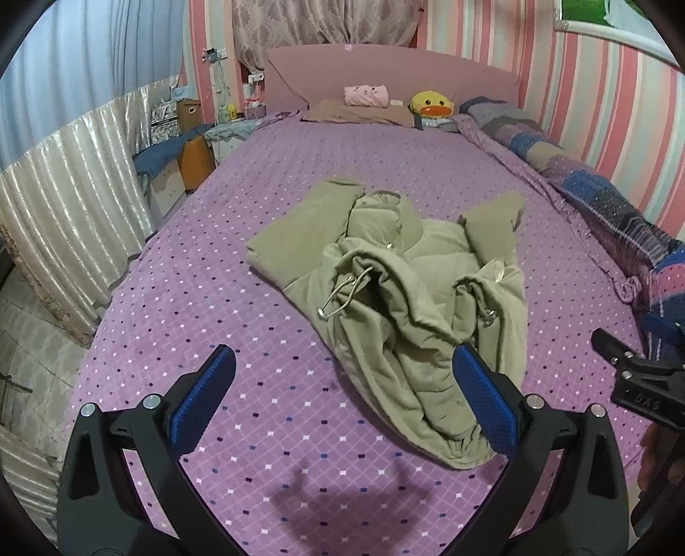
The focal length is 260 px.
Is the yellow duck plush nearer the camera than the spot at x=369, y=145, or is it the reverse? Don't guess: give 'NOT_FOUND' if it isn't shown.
spot at x=369, y=145
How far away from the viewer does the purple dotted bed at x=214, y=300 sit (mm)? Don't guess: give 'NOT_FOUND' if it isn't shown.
489
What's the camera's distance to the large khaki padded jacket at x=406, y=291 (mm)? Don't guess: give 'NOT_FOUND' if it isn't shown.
251
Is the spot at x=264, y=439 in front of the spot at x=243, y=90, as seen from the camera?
yep
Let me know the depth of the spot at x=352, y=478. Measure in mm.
273
